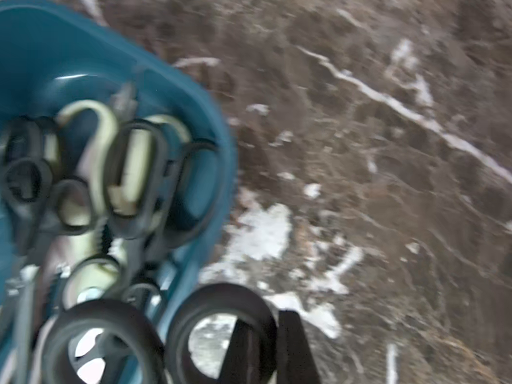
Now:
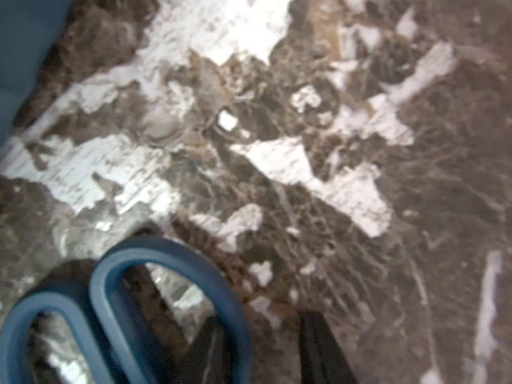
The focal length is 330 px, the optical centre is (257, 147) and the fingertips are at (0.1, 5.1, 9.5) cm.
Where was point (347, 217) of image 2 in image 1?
[319, 329]
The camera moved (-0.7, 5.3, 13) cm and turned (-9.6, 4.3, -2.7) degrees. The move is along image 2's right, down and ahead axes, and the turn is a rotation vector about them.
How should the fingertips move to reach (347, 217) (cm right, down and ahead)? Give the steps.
Match in image 1: (319, 329)
Lens distortion: small
Corrected for the turn = (319, 329) rotated by (9.6, -4.3, 2.7) degrees = (283, 263)
Shift in x = 283 - 347 = -64 px
Pixels from centre = 283 - 257 = 26 px
Depth = (focal length * move right - pixels from centre * move ahead) / shift = (330 * (-0.7) - 26 * 13) / (-64) = (-231 - 338) / (-64) = -569 / (-64) = 8.9 cm
Right of the camera = (x - centre x) * depth / focal length = (347 - 257) * 8.9 / 330 = 2.4 cm
Down from the camera = (y - centre y) * depth / focal length = (217 - 147) * 8.9 / 330 = 1.9 cm
From the fingertips = (right, down, depth) - fingertips = (2.4, 1.9, 8.9) - (0.1, 5.1, 9.5) = (2.3, -3.2, -0.6) cm
Between the fingers? no
